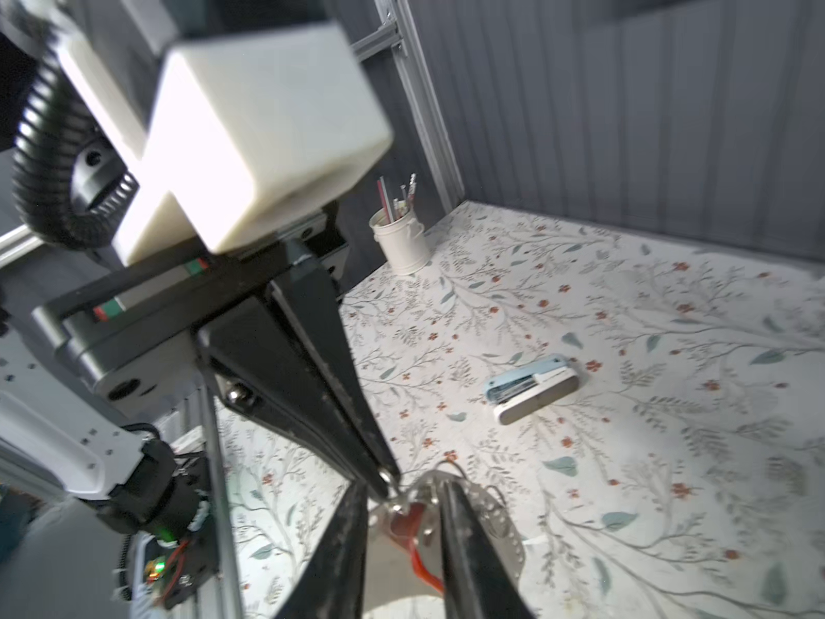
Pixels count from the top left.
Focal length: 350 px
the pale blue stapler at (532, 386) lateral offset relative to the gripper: right by 15.4 centimetres
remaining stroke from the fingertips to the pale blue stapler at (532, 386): 25.9 centimetres
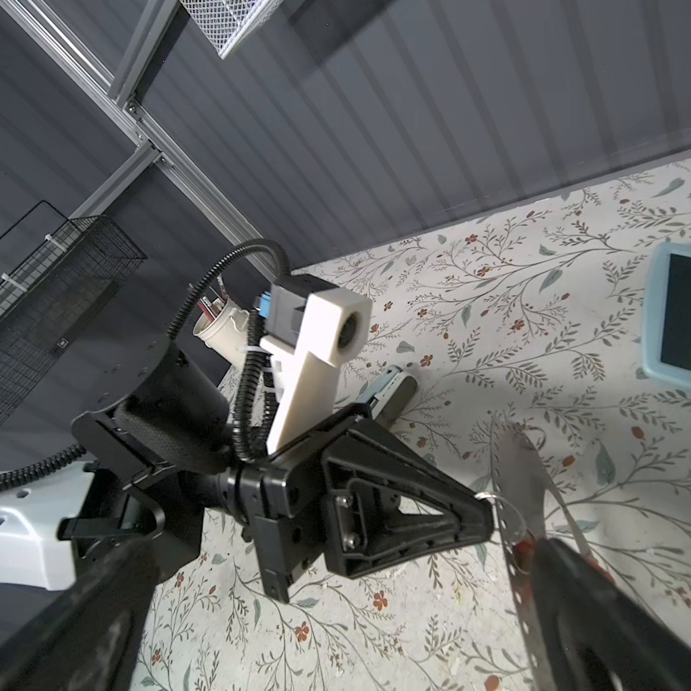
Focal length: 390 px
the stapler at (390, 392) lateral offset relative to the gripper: right by 5.5 centimetres
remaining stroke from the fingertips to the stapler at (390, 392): 29.4 centimetres
